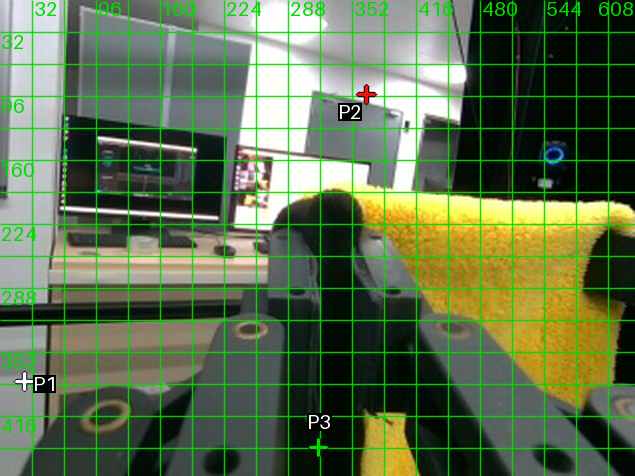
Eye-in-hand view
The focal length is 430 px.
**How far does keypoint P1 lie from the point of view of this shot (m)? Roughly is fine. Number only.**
1.1

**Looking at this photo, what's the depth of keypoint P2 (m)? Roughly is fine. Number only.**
5.1

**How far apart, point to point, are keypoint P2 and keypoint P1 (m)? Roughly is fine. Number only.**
4.7

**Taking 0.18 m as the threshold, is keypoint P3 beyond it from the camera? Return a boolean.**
False

